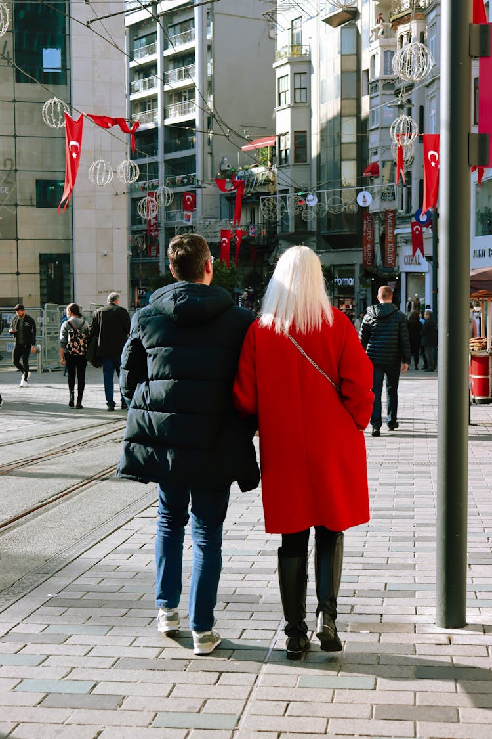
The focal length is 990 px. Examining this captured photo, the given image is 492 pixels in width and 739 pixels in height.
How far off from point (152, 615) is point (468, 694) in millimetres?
1706

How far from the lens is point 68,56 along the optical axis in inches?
1394

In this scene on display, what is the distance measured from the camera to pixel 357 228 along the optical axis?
200 feet

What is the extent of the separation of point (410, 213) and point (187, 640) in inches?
1989

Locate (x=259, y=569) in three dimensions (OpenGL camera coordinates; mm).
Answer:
(78, -1157, -5738)

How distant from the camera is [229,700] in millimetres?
3717

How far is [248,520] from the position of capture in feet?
23.8

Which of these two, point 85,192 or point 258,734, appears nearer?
point 258,734

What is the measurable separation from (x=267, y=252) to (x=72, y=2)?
4164 cm

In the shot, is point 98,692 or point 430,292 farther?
point 430,292

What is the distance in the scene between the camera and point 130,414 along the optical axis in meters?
4.49

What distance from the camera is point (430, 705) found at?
3.62 m

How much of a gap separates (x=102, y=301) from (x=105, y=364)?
71.2 ft

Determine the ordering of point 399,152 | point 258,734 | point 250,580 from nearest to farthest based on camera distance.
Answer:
point 258,734, point 250,580, point 399,152

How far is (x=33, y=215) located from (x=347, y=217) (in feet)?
94.5

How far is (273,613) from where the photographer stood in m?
4.87

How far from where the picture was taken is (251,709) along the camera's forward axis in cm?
362

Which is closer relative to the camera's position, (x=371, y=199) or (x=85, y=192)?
(x=85, y=192)

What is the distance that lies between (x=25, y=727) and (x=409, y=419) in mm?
11496

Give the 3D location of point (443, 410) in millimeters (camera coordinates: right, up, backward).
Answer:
(898, -185, -4520)

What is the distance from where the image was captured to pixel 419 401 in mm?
17406

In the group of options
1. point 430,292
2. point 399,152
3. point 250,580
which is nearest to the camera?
point 250,580

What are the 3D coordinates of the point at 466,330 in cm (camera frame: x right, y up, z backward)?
(100, 18, -449)
